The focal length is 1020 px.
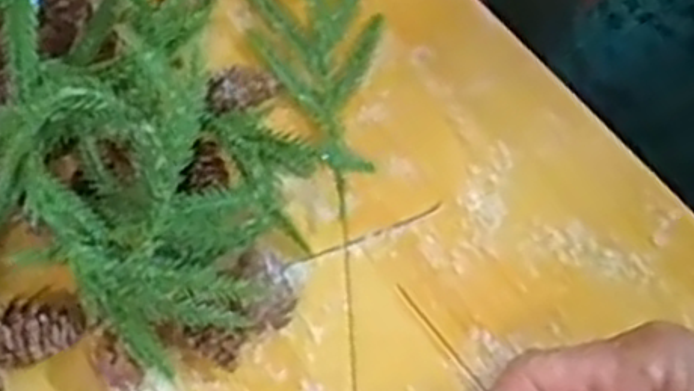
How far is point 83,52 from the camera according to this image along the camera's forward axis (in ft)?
1.336

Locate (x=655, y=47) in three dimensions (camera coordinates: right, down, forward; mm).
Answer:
(180, -87, 618)

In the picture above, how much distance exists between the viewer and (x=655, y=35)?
61.1 centimetres

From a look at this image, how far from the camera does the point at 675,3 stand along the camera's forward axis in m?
0.590

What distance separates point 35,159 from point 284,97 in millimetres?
122

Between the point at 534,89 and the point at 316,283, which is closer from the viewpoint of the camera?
the point at 316,283

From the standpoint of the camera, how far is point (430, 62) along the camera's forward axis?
479mm

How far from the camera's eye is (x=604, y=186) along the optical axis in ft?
1.478

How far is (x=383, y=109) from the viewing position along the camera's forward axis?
462mm

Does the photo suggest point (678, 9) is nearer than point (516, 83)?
No

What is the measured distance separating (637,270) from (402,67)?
0.136m

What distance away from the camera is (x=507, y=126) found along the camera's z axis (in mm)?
462

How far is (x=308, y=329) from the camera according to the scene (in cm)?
39.9

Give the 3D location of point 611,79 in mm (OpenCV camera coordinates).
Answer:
(164, -73, 654)

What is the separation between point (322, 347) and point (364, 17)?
0.550 ft

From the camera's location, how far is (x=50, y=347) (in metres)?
0.375

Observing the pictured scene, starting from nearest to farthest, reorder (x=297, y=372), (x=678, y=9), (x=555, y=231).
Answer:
(x=297, y=372) → (x=555, y=231) → (x=678, y=9)

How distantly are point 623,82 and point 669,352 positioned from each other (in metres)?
0.340

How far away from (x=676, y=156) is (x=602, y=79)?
6.7 centimetres

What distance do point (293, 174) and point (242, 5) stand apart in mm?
96

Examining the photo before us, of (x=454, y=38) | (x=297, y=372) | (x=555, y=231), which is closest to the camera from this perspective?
(x=297, y=372)

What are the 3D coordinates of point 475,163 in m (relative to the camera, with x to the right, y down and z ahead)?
(0.055, -0.014, 0.450)

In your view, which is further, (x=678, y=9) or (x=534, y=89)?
(x=678, y=9)
